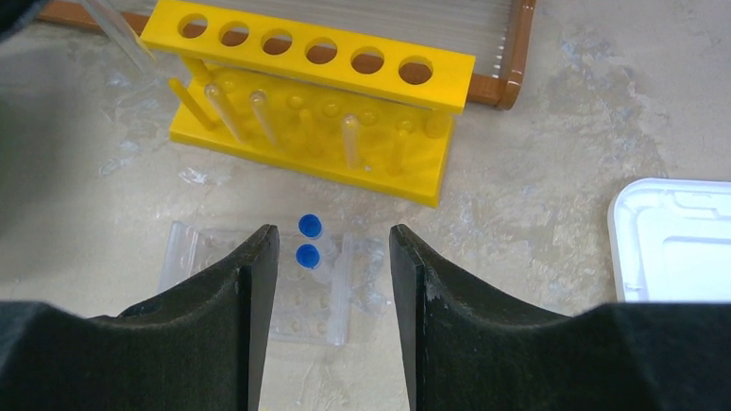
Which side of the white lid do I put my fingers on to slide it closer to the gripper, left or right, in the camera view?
right
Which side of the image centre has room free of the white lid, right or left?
left
